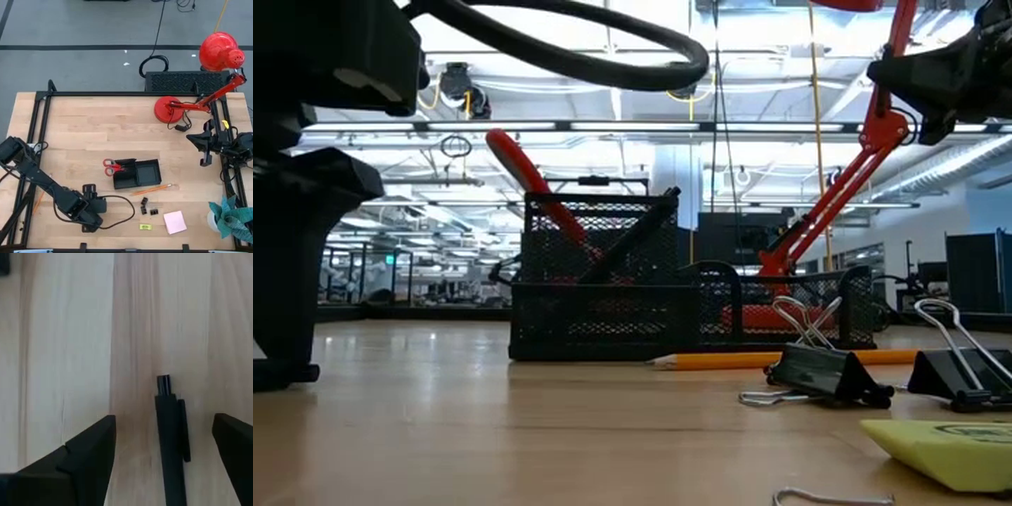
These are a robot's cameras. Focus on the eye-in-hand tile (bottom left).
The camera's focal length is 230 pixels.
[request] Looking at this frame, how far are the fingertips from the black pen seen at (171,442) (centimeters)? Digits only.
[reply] 1.1
